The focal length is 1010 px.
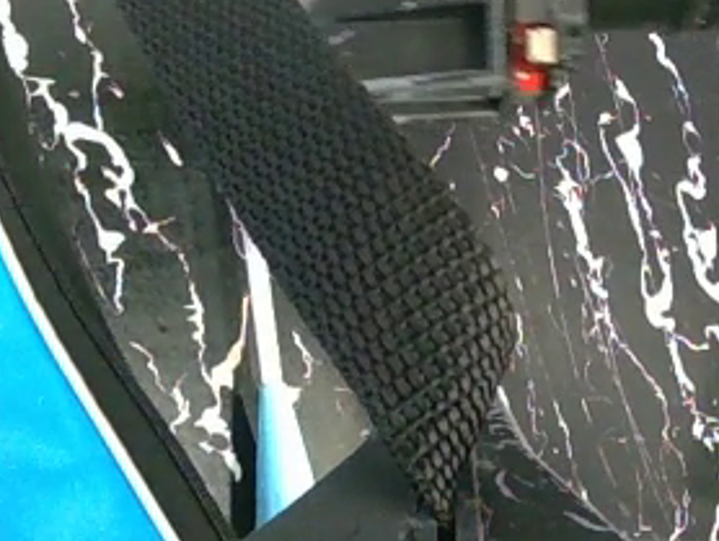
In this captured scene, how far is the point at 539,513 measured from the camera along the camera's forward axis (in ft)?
0.283

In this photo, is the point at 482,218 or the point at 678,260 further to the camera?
the point at 678,260

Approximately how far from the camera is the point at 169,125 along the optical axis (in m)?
0.367

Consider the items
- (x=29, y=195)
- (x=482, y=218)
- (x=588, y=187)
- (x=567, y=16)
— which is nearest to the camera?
(x=567, y=16)

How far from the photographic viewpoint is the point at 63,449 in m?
0.324

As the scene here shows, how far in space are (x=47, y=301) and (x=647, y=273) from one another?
266 mm

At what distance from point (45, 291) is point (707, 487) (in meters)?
0.300

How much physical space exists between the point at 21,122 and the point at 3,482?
11.6 cm

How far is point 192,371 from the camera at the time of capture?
352 mm

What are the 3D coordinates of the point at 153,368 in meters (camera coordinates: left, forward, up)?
(0.068, 0.346, -0.033)

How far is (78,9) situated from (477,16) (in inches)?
5.94

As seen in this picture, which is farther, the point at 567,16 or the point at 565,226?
the point at 565,226

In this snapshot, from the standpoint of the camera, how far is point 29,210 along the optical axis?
1.110 feet

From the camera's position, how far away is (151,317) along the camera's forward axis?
1.147 ft

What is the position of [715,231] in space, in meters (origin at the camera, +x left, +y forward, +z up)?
(-0.177, 0.487, 0.019)

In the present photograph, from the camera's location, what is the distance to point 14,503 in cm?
31.5

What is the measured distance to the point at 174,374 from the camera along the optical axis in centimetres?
34.9

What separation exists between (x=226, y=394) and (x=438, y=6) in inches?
6.02

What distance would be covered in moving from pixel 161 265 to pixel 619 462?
213 millimetres

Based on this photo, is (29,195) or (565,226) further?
(565,226)

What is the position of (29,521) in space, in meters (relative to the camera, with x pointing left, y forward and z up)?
(0.099, 0.316, -0.076)

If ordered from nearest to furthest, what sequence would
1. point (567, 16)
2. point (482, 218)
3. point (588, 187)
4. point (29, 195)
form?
point (567, 16) < point (29, 195) < point (482, 218) < point (588, 187)

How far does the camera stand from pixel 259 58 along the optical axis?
0.099m
